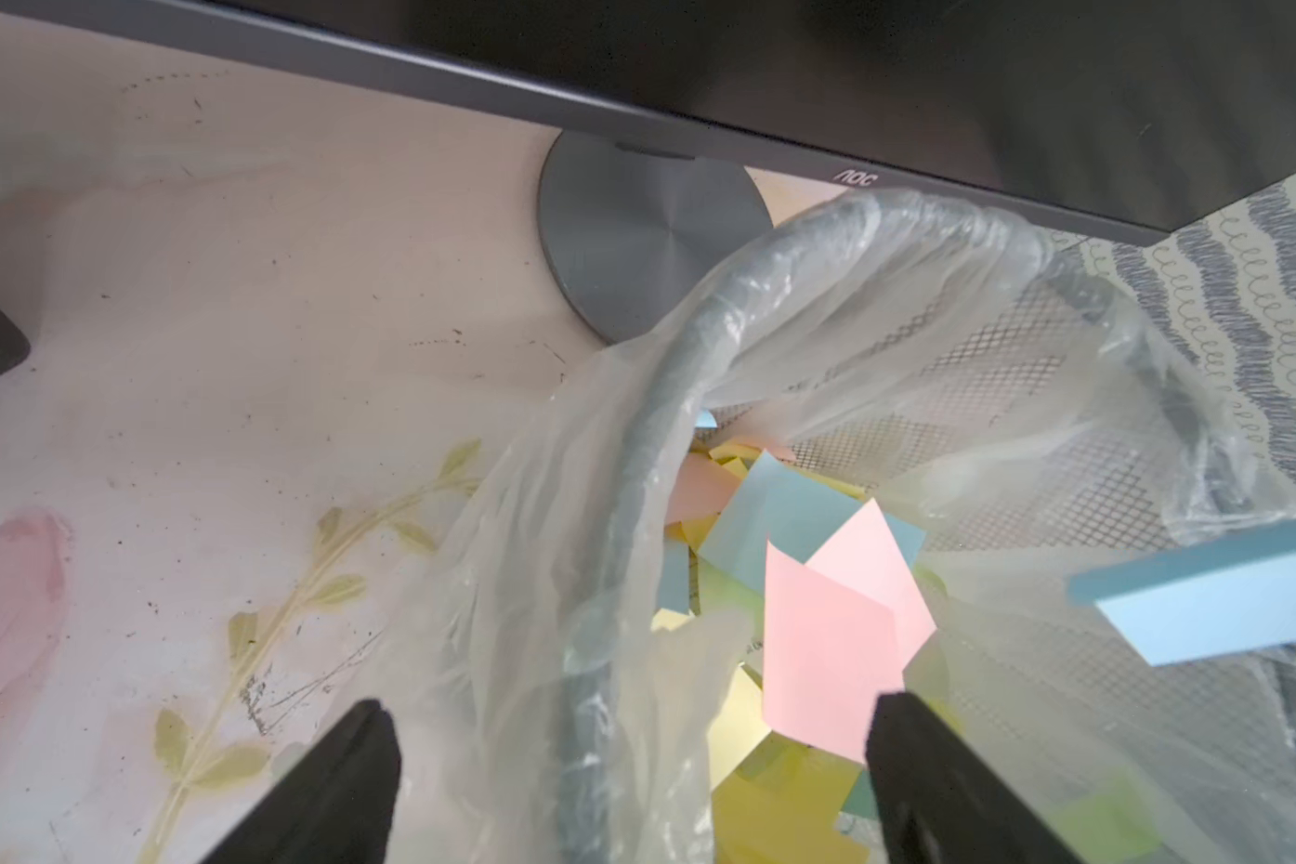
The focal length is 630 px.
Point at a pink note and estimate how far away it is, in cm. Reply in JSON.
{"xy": [835, 661], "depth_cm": 20.6}
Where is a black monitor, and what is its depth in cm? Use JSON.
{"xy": [1077, 30], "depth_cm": 23.0}
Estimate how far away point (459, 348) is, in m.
0.375
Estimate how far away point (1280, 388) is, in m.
0.571
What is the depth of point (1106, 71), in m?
0.255
